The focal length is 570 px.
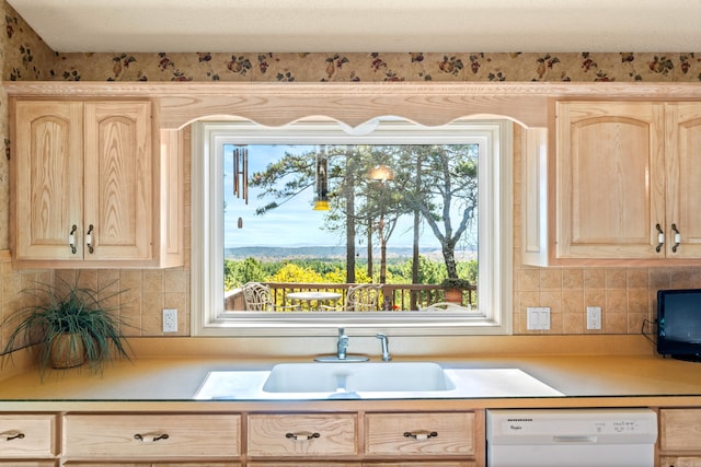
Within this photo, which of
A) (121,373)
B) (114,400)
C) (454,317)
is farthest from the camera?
(454,317)

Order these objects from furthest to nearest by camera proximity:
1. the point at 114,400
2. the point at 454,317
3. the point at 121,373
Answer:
the point at 454,317, the point at 121,373, the point at 114,400

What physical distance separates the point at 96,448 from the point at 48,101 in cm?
137

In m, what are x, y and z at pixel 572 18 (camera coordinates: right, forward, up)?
(0.94, 2.42, 0.91)

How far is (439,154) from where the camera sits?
2861 mm

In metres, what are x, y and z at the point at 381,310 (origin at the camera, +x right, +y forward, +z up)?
(0.16, 2.90, -0.39)

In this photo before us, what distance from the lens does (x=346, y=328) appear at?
105 inches

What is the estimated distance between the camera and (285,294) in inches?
114

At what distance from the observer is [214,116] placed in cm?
250

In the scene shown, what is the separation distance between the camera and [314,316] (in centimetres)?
287

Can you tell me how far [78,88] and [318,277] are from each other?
137 centimetres

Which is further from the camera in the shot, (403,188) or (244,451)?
(403,188)

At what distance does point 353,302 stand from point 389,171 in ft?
2.25

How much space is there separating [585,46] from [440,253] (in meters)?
1.17

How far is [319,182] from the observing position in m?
2.88

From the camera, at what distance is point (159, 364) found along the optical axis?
8.20 feet

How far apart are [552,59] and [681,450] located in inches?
67.4

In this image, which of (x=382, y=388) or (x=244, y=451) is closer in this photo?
(x=244, y=451)

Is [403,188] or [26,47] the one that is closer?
[26,47]

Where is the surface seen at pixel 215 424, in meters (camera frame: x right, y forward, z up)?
(-0.47, 2.01, -0.67)

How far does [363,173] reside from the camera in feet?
9.44

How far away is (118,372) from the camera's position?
7.79 feet

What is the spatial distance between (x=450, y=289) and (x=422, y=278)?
15cm
